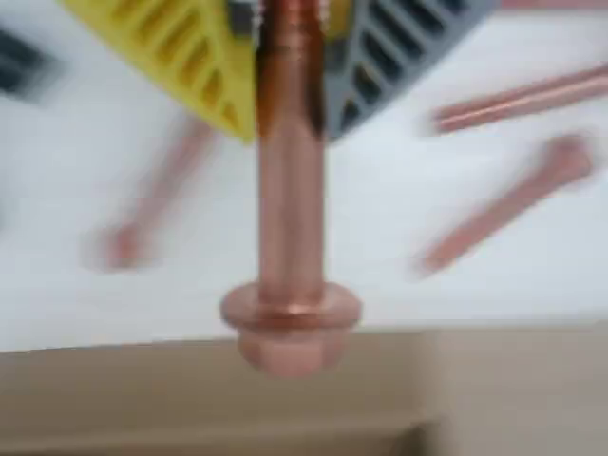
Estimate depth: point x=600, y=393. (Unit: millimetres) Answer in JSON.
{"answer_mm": 227}
